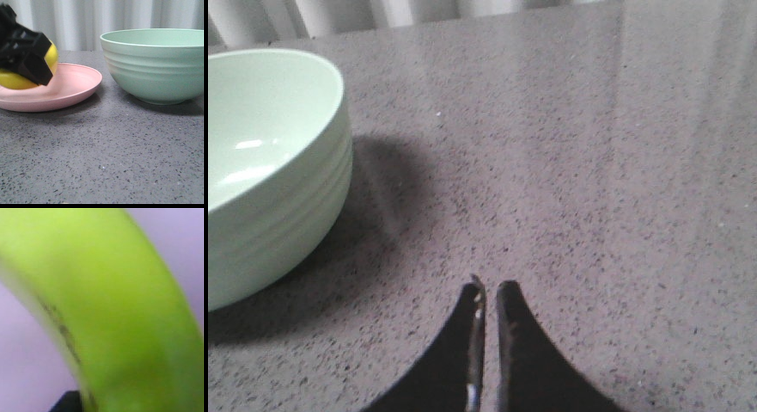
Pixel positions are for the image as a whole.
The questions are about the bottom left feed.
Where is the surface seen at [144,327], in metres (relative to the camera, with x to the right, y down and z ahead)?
(0.009, 0.004, 0.089)

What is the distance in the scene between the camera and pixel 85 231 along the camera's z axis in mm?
91

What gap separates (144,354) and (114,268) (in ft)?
0.063

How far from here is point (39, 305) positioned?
0.324ft

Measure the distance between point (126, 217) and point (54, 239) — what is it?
1.7 cm

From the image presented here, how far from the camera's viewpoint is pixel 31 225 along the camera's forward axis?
9.3 cm

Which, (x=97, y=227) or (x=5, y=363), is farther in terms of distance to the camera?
(x=5, y=363)

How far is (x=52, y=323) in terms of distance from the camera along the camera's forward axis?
0.323 feet

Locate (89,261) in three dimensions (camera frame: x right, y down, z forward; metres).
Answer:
(-0.003, -0.010, 0.091)

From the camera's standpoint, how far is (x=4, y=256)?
9.7cm

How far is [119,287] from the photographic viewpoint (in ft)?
0.295

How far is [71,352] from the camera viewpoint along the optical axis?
9.5cm

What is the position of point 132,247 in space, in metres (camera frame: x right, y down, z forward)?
(0.007, -0.013, 0.093)

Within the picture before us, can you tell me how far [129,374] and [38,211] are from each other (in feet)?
0.127

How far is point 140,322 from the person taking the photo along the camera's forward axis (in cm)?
8.9

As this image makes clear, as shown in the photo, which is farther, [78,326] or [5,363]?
[5,363]

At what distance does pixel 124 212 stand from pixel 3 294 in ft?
0.302

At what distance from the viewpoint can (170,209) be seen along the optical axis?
18.4 centimetres

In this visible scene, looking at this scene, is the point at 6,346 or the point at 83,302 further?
the point at 6,346

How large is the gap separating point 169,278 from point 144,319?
1.3 cm

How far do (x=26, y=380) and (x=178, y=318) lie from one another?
0.089m
